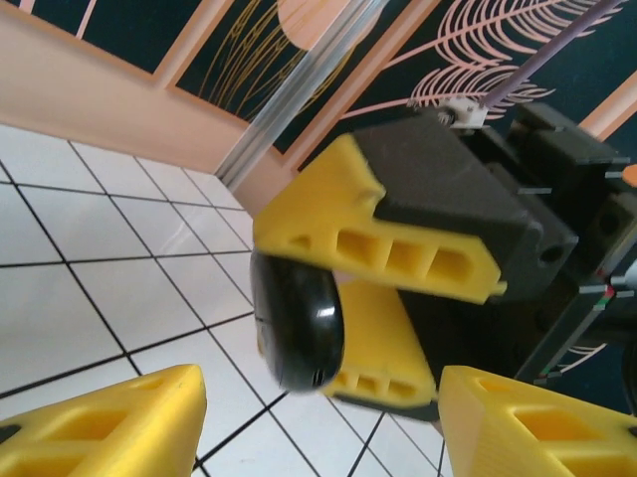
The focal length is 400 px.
I'm trying to tell which is farther from the camera, pixel [337, 167] or pixel [143, 329].
Options: pixel [337, 167] | pixel [143, 329]

pixel [143, 329]

What's the depth of pixel [243, 343] in this frame?
Options: 81.1 centimeters | 42.6 centimeters

42.6 centimeters

How far away does the glossy black rounded charging case near [300, 322] sit from the point where this was shot?
Options: 10.1 centimeters | 17.5 centimeters

10.1 centimeters

